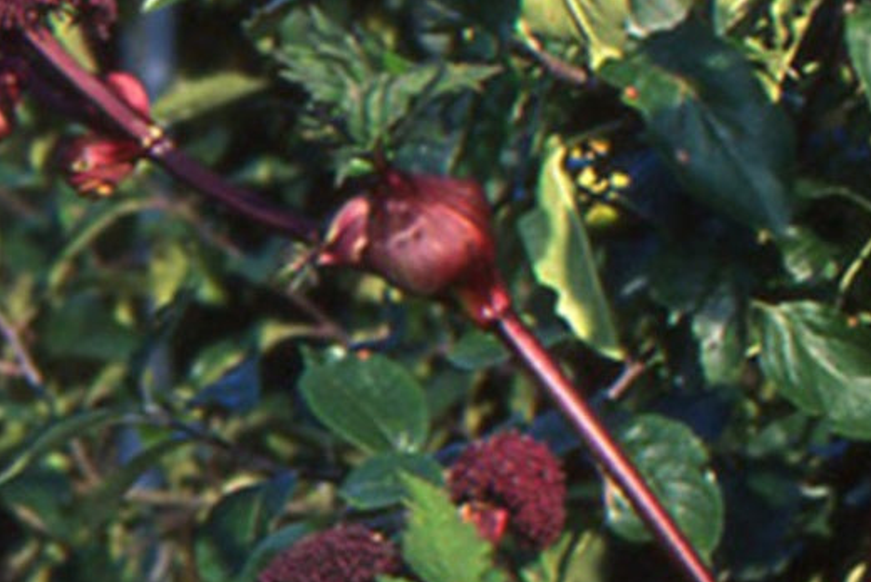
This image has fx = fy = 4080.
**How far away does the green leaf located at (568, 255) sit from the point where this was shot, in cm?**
169.5 cm

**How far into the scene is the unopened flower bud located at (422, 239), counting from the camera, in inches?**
61.8 in

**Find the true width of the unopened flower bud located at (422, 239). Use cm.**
4.6 cm

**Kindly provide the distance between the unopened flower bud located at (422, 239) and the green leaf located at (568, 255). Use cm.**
13.5 cm

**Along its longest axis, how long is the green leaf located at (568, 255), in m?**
0.092 m

